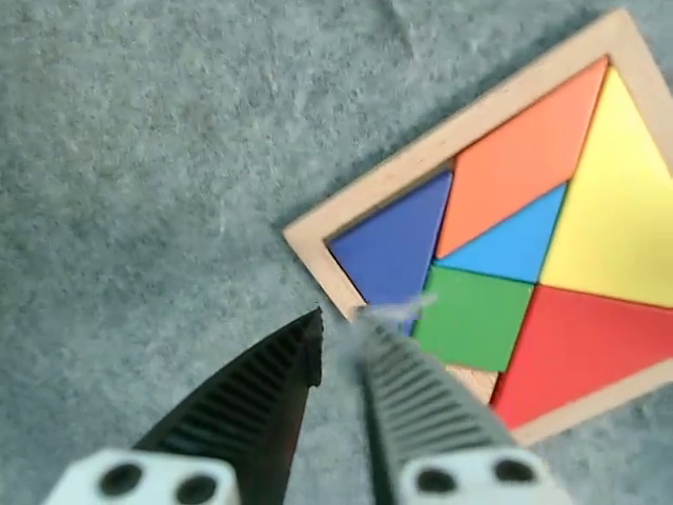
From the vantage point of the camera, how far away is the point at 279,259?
0.174 metres

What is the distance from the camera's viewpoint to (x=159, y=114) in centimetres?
16.1

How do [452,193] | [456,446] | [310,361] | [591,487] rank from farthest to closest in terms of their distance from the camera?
[591,487] → [452,193] → [310,361] → [456,446]

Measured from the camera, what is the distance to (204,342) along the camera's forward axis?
0.619ft

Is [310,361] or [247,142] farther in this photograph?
[247,142]

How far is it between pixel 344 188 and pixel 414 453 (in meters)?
0.100

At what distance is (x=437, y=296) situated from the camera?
0.162 m

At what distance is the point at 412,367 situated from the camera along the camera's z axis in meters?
0.105

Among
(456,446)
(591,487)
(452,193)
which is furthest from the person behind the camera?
(591,487)

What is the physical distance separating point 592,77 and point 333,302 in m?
0.110

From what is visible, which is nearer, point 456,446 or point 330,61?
point 456,446

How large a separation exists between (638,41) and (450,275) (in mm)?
86

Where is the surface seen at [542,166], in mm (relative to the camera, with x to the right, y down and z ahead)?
(63, -26, 146)

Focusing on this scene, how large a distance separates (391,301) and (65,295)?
0.128 m

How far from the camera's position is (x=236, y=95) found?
156 mm

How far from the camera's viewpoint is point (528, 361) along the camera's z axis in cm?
16.8

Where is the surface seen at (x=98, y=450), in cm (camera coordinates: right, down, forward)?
(-10.6, 8.9, 21.3)

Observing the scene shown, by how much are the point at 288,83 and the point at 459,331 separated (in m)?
0.101

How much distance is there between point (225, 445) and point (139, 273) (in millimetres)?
113

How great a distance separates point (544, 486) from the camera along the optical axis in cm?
7.0

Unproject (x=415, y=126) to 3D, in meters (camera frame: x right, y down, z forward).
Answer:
(0.026, -0.041, 0.155)

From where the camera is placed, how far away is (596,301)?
15.7 cm

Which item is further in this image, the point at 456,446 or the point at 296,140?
the point at 296,140
